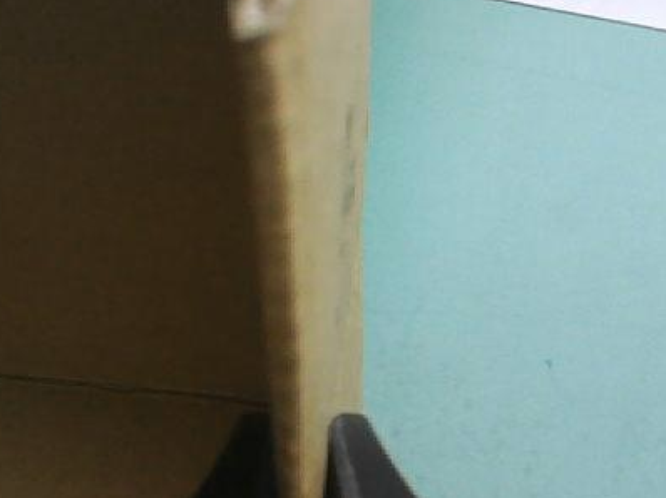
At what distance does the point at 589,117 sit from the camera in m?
0.389

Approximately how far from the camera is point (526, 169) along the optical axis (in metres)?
0.366

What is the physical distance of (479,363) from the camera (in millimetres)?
301

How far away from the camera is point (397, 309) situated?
315 millimetres

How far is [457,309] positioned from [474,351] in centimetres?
1.9

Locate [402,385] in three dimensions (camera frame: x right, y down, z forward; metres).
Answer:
(0.025, 0.048, 0.294)

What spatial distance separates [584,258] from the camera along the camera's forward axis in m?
0.335

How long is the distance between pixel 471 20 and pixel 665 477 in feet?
0.826

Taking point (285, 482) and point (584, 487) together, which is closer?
point (285, 482)

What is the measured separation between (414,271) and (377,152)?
0.223ft

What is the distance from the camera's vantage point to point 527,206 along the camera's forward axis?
351 millimetres

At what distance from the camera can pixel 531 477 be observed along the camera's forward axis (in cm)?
27.4

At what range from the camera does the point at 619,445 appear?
0.283 m

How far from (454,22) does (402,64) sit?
45 mm

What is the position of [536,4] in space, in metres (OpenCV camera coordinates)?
(0.108, -0.131, 0.450)

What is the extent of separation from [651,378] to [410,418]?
88 mm

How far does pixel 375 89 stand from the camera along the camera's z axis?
0.397 metres

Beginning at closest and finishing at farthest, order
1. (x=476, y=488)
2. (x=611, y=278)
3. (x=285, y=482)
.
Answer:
(x=285, y=482)
(x=476, y=488)
(x=611, y=278)

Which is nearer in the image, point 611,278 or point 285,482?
point 285,482

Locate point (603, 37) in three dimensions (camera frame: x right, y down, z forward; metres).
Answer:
(0.137, -0.107, 0.430)

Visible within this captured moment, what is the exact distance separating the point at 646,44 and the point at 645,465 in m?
0.236

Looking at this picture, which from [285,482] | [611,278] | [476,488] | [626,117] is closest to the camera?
[285,482]

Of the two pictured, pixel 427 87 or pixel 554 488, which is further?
pixel 427 87
